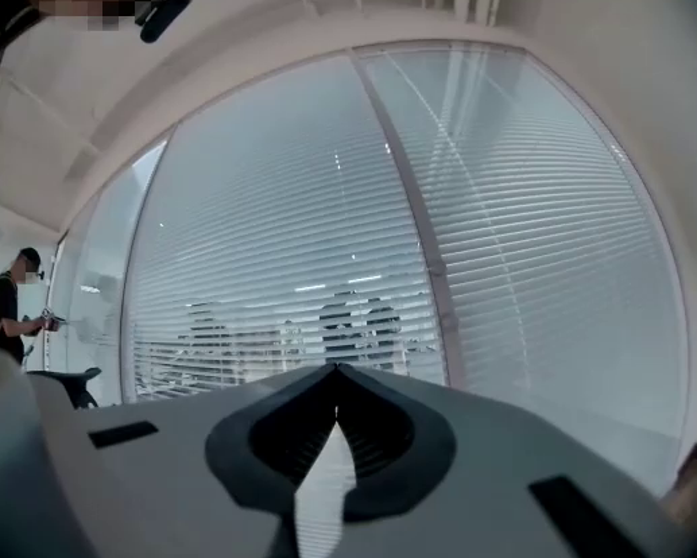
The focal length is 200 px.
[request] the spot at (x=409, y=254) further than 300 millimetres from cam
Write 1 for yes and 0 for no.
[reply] 1
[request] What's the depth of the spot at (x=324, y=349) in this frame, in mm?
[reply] That's 407 millimetres.
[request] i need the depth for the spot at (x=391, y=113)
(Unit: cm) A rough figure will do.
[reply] Estimated at 53 centimetres.
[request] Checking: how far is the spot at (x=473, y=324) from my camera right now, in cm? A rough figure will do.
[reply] 37 centimetres.
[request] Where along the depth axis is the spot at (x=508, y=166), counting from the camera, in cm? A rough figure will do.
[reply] The camera is 43 centimetres from the spot at (x=508, y=166).
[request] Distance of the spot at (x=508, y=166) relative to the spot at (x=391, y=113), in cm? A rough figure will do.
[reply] About 39 centimetres.
